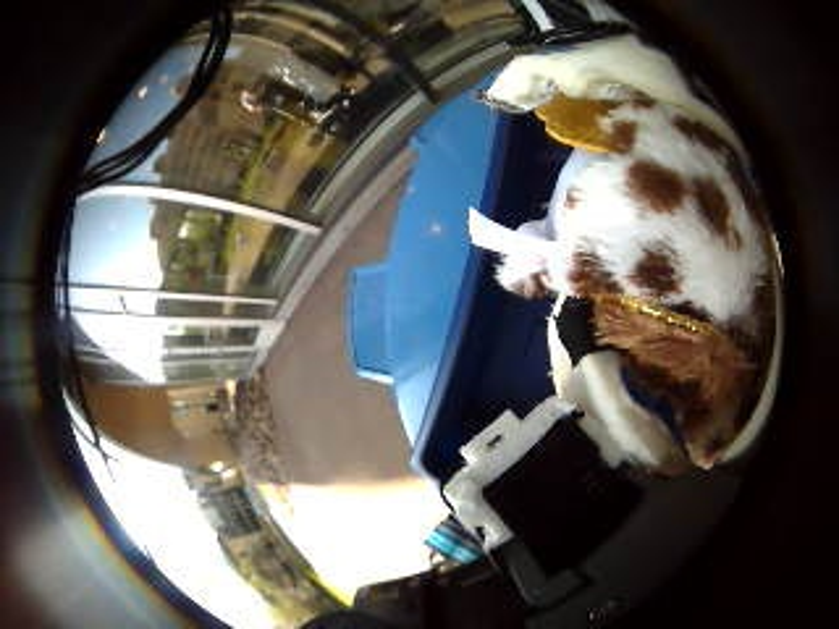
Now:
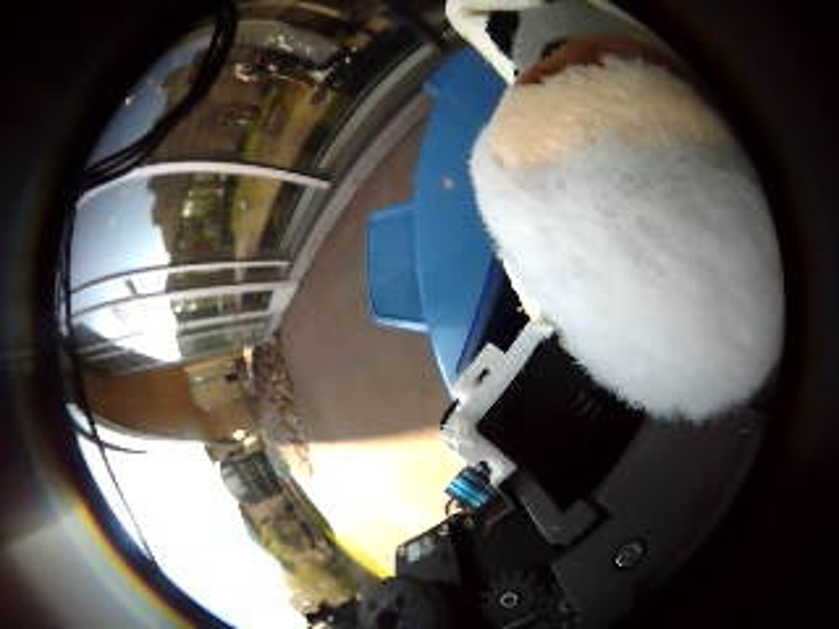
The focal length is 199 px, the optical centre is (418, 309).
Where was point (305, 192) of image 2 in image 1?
[297, 235]
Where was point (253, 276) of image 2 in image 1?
[241, 311]
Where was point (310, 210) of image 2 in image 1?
[301, 253]
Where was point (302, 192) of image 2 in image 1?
[294, 235]
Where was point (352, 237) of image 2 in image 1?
[340, 282]
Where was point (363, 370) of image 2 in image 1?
[345, 416]
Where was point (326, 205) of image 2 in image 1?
[316, 249]
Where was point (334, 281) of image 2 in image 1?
[320, 324]
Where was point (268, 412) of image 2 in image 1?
[249, 448]
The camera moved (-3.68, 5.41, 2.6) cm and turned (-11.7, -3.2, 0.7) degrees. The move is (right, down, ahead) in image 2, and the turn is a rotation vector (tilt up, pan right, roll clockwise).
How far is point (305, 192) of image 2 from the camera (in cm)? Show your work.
Same point in image 1: (297, 235)
Lens distortion: too large to triangulate
Estimated depth ≈ 138.6 cm
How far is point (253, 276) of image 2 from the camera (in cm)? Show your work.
Same point in image 1: (241, 311)
Lens distortion: too large to triangulate
Estimated depth ≈ 196.4 cm
